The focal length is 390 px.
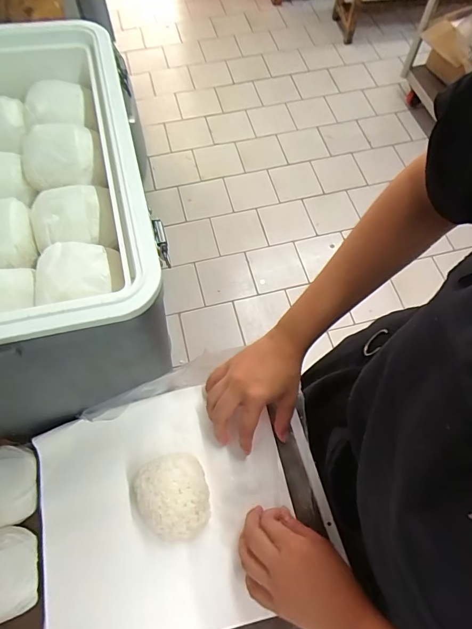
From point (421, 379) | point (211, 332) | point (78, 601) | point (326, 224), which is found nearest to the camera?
point (421, 379)

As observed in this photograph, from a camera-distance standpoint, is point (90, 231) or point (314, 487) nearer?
point (90, 231)

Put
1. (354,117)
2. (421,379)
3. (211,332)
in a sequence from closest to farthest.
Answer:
1. (421,379)
2. (211,332)
3. (354,117)

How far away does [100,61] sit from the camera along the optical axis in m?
0.348

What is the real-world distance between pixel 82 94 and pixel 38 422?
373 millimetres

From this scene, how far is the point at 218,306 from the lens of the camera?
147.5 cm

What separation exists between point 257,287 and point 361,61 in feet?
5.058

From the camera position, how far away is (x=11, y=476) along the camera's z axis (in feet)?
1.385

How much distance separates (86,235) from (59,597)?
371 mm

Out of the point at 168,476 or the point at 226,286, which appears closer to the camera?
the point at 168,476

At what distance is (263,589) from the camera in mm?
367

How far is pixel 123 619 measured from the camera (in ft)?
1.301

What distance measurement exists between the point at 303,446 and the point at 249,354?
5.31 inches

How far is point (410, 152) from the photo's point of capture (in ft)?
6.015

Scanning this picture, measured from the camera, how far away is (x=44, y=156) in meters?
0.365

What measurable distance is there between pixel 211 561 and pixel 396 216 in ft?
1.328

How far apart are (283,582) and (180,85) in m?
2.250

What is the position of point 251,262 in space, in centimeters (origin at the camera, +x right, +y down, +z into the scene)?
(6.1, -21.2, 157.5)

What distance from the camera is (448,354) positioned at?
193 millimetres

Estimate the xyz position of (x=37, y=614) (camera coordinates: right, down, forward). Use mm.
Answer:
(-204, 308, 400)

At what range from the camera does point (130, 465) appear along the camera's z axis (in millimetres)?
457

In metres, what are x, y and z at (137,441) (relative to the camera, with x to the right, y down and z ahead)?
(-0.117, 0.152, 0.463)

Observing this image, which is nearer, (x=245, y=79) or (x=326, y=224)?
(x=326, y=224)
